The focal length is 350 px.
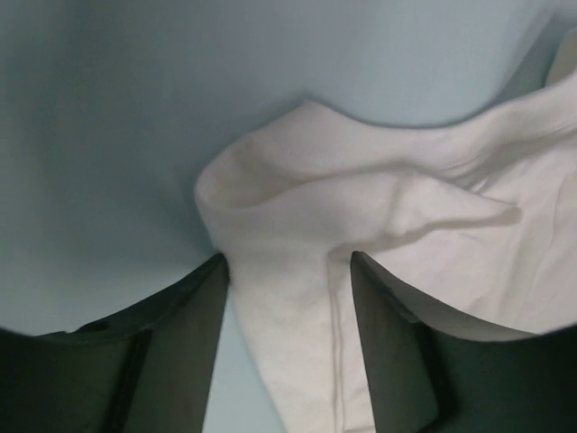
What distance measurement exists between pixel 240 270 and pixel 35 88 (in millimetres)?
92

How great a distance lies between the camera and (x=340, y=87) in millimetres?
136

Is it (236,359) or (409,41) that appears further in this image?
(236,359)

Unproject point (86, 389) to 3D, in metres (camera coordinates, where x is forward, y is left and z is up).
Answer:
(0.053, 0.031, -0.027)

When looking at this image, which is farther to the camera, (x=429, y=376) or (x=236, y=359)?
(x=236, y=359)

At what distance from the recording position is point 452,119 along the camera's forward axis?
6.26 inches

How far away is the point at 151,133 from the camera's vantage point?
11.9 cm

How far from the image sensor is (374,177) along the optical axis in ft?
0.504

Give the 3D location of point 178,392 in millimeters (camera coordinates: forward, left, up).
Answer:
(85, 27, -44)

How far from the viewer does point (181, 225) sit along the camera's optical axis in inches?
5.30

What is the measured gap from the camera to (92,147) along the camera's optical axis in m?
0.115

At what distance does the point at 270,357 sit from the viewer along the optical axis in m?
0.176

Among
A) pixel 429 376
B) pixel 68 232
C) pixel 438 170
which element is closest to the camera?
pixel 429 376

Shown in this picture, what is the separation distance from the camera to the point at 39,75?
0.338 feet

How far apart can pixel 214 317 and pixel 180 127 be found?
6.6 cm

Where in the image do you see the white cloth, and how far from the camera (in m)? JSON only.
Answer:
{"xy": [361, 207], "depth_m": 0.157}

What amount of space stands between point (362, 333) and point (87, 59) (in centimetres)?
12.6

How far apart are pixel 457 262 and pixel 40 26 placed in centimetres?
19.3
